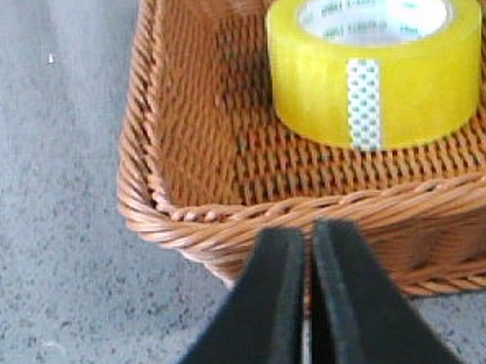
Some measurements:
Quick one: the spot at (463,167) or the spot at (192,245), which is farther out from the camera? the spot at (463,167)
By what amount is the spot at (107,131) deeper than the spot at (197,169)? 10.6 centimetres
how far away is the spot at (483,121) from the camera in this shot 39.4 centimetres
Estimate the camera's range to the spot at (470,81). 38.4 centimetres
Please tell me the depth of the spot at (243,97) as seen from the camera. 44.3 centimetres
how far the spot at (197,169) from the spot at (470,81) 14.2 centimetres
